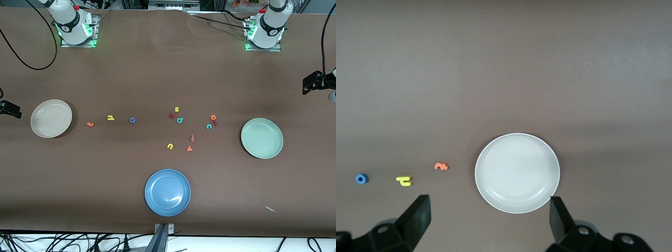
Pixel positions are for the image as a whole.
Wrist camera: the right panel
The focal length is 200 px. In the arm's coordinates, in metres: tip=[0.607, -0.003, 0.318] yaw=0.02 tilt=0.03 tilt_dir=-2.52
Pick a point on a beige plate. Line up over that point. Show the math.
Beige plate: pixel (517, 172)
Where the gripper would land: (502, 135)
Gap right in the picture ≈ 0.036 m
Gap up in the picture ≈ -0.093 m
Picture right, in the arm's axes = (cos(yaw), sin(yaw)) = (cos(0.02), sin(0.02)) = (1.000, 0.020)
Picture up, in the arm's axes = (-sin(yaw), cos(yaw)) = (-0.020, 1.000)
Move = gap right × picture right + gap up × picture up = 0.036 × (1.000, 0.020) + (-0.093) × (-0.020, 1.000) = (0.038, -0.092) m
Target = tip + move = (0.607, -0.003) + (0.038, -0.092) = (0.645, -0.095) m
Distance to move = √(0.038² + (-0.092)²) = 0.100 m
Lined up before the move (within 0.02 m)? 0.100 ≥ 0.02, so no
